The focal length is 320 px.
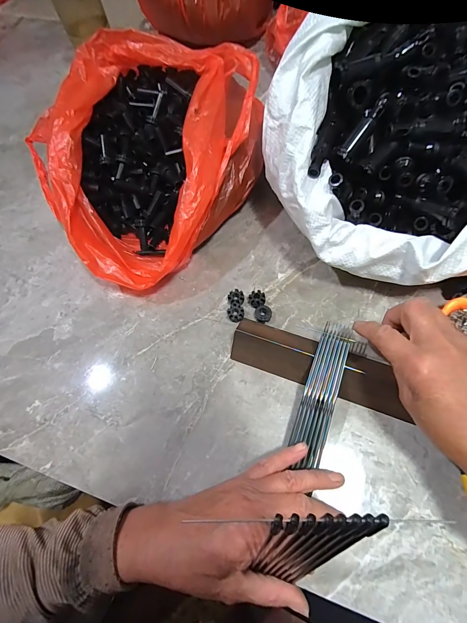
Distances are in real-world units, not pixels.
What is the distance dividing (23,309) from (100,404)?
17.0cm

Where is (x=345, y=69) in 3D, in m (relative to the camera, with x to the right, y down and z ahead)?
(0.108, -0.234, 0.311)

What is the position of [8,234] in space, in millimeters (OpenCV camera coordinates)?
(-318, -109, 456)

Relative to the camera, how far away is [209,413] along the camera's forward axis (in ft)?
1.099

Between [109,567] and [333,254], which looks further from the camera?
[333,254]

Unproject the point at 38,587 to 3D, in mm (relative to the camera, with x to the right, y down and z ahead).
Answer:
(-151, 214, 250)

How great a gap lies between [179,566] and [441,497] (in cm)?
23.4

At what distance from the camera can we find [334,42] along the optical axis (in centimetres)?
30.5

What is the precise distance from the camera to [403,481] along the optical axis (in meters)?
0.296

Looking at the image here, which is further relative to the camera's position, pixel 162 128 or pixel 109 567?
pixel 162 128

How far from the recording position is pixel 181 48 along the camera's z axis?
0.403 metres

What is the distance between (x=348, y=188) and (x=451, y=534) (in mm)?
324

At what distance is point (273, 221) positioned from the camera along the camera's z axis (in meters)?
0.427

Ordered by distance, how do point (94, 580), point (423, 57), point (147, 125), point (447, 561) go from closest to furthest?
1. point (94, 580)
2. point (447, 561)
3. point (423, 57)
4. point (147, 125)

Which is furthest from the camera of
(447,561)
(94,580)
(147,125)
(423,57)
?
(147,125)

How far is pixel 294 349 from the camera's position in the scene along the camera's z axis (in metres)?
0.338

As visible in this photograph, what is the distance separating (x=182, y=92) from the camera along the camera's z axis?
41.8cm

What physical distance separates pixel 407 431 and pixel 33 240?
0.515m

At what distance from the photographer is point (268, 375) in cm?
34.6

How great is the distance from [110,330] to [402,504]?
0.346 m

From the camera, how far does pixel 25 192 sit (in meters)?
0.490

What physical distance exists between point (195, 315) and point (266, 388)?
118 millimetres

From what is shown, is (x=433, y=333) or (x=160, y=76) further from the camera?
(x=160, y=76)
